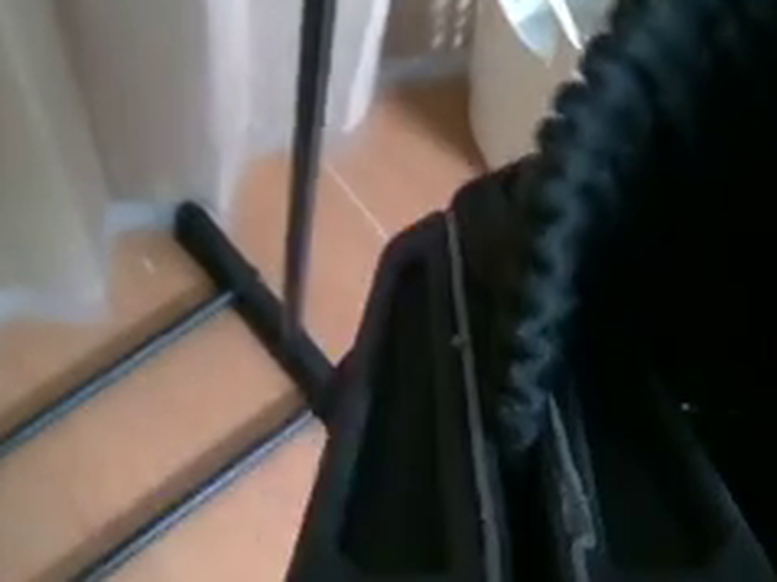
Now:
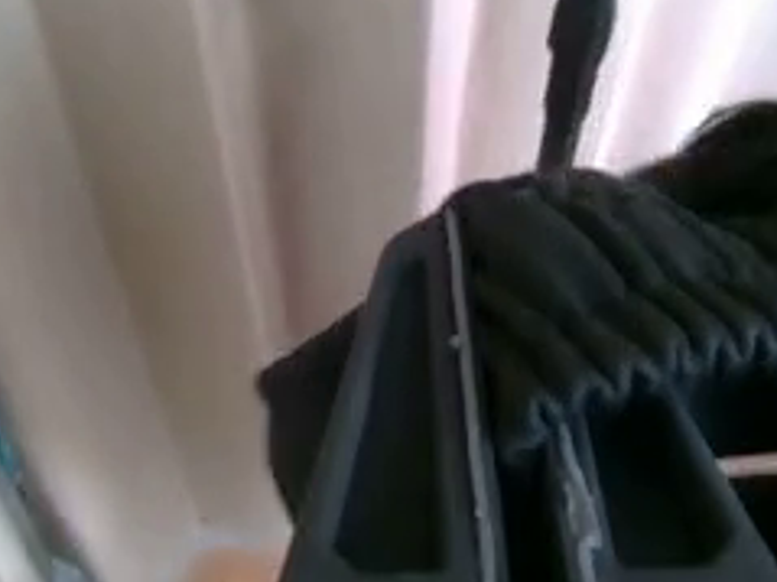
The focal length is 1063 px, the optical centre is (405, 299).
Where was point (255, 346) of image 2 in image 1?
[20, 86]
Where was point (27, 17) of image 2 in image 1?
out of view
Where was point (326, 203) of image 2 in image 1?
out of view
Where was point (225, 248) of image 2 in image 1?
out of view
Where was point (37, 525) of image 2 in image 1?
out of view
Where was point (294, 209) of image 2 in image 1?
out of view
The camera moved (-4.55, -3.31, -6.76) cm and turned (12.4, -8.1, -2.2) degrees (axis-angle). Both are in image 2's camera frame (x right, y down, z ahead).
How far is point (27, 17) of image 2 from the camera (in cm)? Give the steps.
In image 1: out of view, so can't triangulate
Depth ≈ 70.3 cm
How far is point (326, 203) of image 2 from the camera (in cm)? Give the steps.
In image 1: out of view, so can't triangulate
Depth ≈ 96.8 cm
